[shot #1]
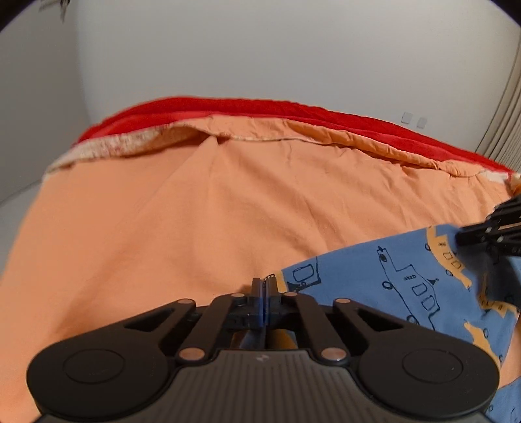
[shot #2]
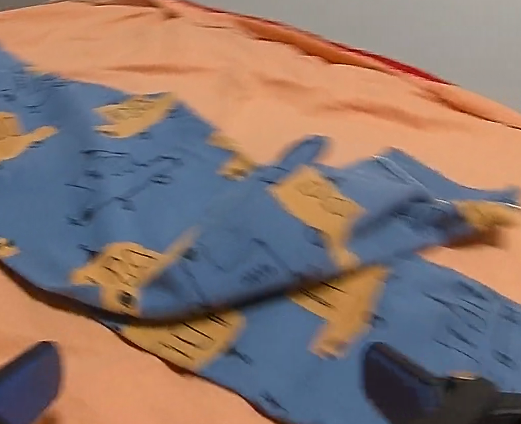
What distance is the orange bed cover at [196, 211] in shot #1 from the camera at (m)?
0.198 meters
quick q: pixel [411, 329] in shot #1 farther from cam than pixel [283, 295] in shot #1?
no
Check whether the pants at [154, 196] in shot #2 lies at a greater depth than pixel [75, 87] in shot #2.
no
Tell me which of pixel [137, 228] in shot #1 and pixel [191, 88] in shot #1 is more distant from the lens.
pixel [191, 88] in shot #1
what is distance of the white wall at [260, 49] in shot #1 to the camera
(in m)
0.938 meters
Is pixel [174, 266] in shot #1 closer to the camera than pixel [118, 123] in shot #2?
yes
